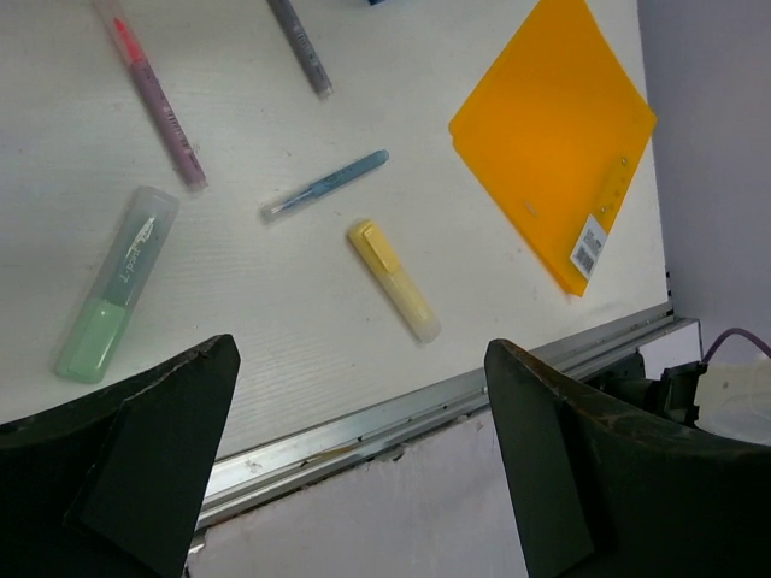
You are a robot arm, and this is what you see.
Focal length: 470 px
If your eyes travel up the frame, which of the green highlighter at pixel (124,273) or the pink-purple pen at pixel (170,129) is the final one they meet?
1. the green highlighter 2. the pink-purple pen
2

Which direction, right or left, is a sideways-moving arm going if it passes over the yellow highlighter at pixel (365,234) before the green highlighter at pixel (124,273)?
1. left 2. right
1

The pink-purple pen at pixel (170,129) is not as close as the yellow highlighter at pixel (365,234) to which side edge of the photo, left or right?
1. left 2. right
2

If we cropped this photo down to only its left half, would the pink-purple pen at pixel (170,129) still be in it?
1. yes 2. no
1

